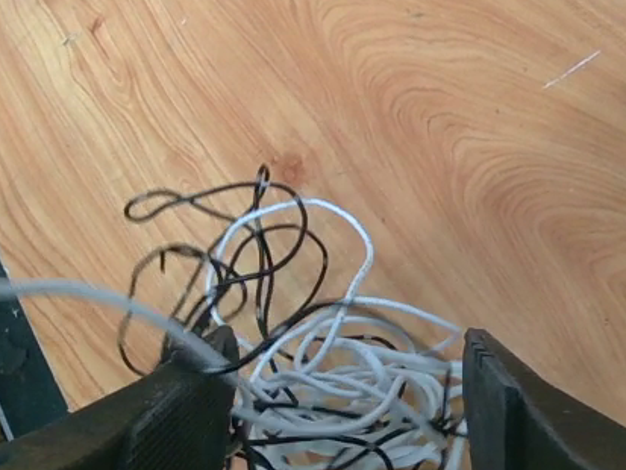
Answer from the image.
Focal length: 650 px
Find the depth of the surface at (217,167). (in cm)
25.4
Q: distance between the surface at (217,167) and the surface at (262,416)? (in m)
0.102
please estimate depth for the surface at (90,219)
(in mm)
268
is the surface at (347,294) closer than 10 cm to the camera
No.
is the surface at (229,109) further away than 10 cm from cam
Yes.
